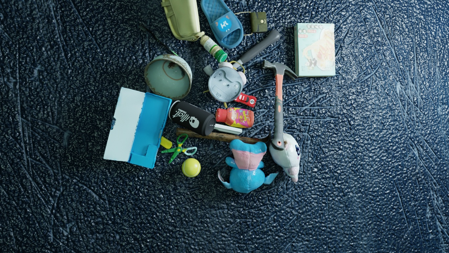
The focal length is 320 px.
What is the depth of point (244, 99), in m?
1.149
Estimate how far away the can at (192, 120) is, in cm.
107.7
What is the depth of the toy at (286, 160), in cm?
114.2
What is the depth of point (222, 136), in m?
1.106
